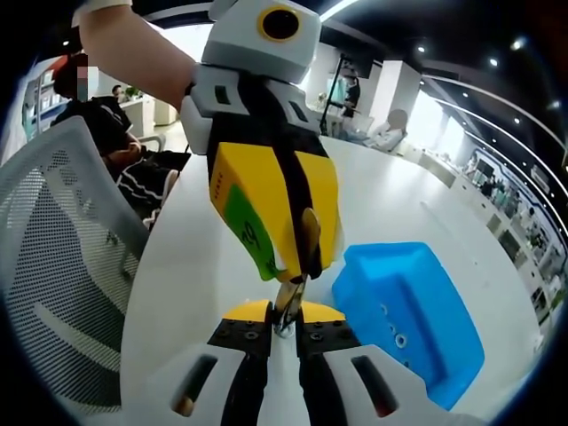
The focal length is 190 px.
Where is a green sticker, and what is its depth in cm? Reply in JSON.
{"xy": [241, 217], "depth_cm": 6.3}
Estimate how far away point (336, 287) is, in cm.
15.7
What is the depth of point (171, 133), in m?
2.63
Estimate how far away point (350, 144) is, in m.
0.74
